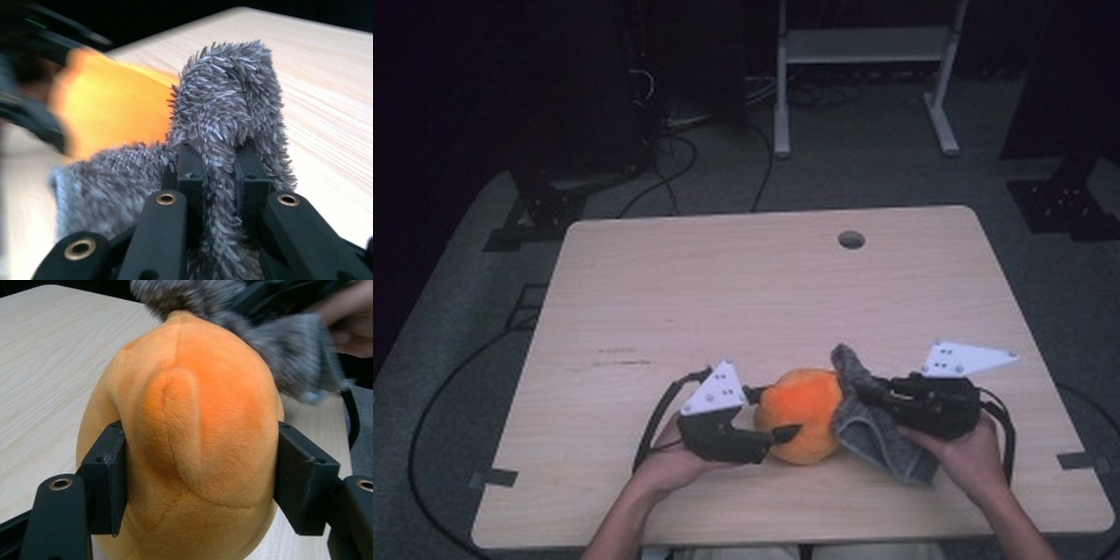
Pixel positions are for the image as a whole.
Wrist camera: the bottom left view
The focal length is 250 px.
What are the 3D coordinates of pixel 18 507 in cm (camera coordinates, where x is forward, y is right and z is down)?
(17.7, -12.3, 6.4)

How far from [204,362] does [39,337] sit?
1.227 ft

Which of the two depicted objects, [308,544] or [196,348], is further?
[308,544]

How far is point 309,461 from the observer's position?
0.240 feet

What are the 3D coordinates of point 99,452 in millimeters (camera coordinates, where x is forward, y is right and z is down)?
(73, -26, 9)

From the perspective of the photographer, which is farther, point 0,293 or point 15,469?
point 0,293

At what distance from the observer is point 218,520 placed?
3.14 inches

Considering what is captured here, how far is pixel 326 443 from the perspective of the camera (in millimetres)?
261

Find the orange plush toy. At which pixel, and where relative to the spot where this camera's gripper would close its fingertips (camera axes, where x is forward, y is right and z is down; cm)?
[190, 425], offset (-4.0, -0.3, -0.6)

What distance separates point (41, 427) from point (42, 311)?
306 mm

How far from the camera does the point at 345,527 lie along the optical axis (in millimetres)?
67

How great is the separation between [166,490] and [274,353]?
0.356ft

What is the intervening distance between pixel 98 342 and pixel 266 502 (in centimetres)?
35.1

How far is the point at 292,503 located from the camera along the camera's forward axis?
0.264 feet

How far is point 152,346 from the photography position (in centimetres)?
8.7

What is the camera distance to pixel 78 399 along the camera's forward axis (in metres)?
0.271

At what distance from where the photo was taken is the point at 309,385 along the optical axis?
150 millimetres

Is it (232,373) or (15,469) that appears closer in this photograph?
(232,373)
